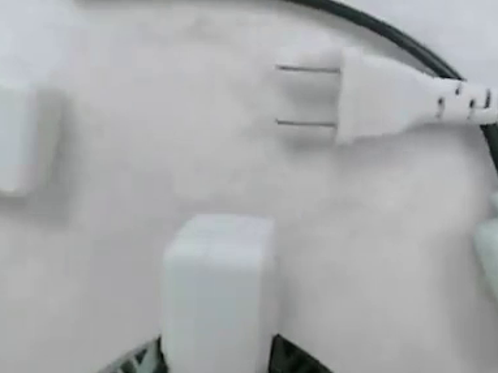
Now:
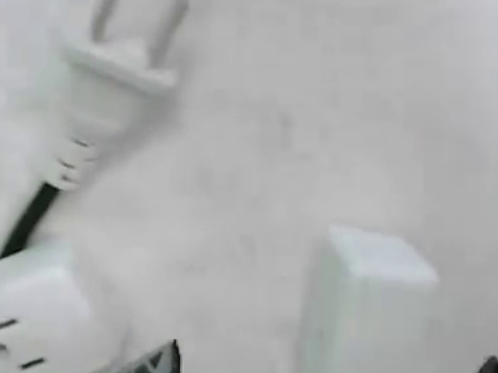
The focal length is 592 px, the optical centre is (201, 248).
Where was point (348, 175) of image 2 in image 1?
out of view
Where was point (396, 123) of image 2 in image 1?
out of view
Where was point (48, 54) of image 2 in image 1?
out of view
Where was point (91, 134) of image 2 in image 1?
out of view
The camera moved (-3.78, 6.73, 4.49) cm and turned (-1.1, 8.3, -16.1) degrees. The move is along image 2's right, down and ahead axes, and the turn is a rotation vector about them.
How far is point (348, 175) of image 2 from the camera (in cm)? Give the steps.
In image 1: out of view, so can't triangulate
Depth by eye ≈ 13.0 cm
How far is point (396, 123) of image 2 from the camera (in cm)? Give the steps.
In image 1: out of view, so can't triangulate
Depth by eye ≈ 12.5 cm
